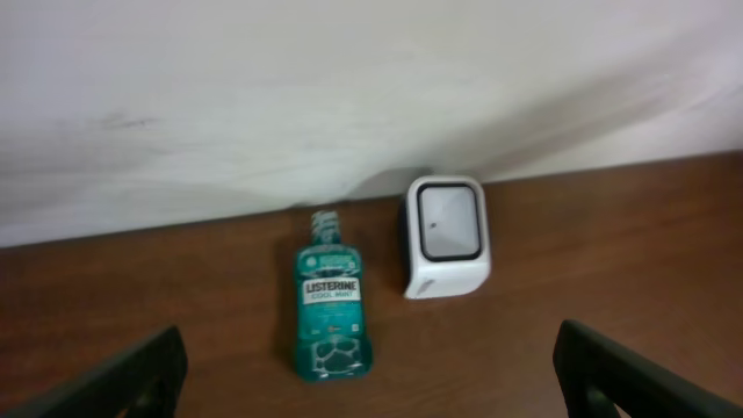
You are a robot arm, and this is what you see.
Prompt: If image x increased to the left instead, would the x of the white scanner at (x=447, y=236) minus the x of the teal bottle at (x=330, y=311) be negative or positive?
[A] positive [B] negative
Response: [B] negative

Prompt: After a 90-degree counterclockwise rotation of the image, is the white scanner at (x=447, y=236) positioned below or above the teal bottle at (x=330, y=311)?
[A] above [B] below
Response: [A] above

